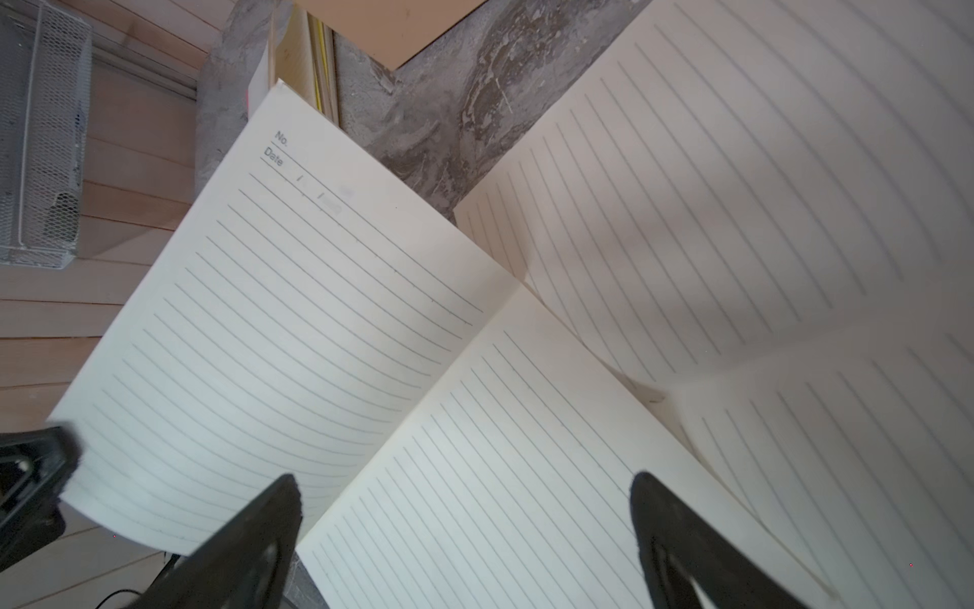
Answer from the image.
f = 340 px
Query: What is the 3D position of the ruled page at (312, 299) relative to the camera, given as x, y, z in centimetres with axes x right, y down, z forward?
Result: [-7.3, -0.1, 16.0]
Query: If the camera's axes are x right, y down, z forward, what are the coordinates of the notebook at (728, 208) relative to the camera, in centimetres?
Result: [10.3, -3.4, 13.4]
